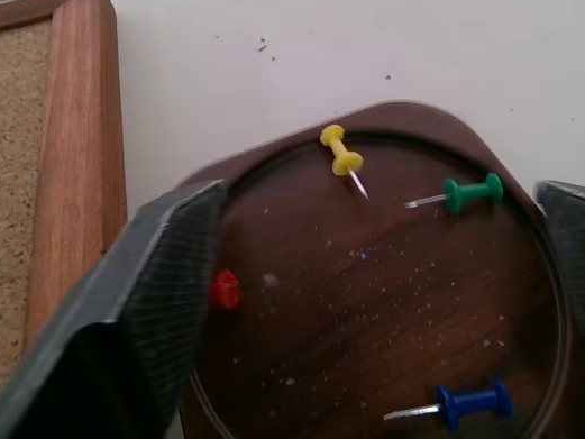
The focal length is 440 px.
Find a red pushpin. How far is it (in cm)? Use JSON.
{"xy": [224, 293], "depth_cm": 10.7}
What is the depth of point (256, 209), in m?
0.125
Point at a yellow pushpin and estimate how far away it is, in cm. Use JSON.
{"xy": [349, 163], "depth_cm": 12.9}
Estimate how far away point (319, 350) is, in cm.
10.2
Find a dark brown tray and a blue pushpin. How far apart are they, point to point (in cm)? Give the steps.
Dark brown tray: pixel (454, 303), depth ≈ 10.7 cm
Blue pushpin: pixel (454, 405), depth ≈ 9.3 cm
Offset in the image plane ≈ 1.8 cm
Depth offset = 10.7 - 9.3 = 1.4 cm
Straight-line distance = √(offset in the image plane² + depth offset²) = √(1.8² + 1.4²) = 2.3 cm
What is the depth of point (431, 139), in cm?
13.5
